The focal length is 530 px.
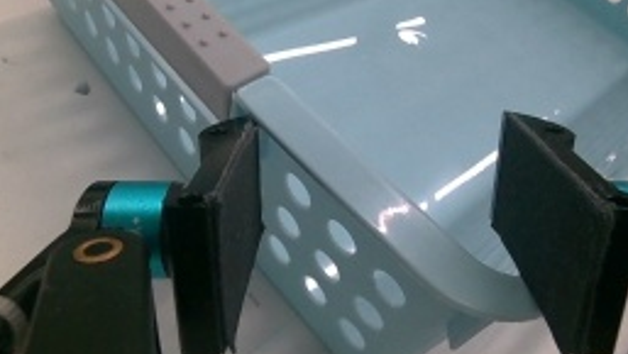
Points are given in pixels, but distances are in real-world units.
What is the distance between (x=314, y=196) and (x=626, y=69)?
10.17 inches

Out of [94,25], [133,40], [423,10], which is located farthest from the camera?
[423,10]

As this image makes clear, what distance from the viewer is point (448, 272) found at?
0.088m

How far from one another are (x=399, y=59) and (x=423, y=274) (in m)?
0.177

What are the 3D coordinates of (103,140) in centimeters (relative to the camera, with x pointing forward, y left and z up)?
(18.6, 7.3, 1.3)

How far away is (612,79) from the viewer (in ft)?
0.915

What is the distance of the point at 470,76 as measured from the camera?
253 mm

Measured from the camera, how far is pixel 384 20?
263 mm

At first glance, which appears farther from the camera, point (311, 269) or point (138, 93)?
point (138, 93)

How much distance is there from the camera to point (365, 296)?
0.116m

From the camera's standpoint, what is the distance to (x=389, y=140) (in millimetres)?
215

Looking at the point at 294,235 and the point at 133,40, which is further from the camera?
the point at 133,40

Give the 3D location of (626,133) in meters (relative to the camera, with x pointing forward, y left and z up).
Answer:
(0.254, -0.154, 0.022)

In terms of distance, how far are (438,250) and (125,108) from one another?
14.5 centimetres

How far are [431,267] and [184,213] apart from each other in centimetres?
4.1

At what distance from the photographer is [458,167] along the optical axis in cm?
21.5

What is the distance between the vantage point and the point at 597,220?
0.231 feet

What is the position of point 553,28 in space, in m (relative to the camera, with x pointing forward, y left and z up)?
(0.296, -0.138, 0.086)

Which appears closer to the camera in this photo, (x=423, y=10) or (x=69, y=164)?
(x=69, y=164)

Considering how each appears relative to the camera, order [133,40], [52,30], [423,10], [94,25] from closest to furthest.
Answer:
[133,40] → [94,25] → [52,30] → [423,10]

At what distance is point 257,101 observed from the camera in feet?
0.329

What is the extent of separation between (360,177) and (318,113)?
0.405 ft

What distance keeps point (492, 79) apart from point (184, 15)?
0.184 meters
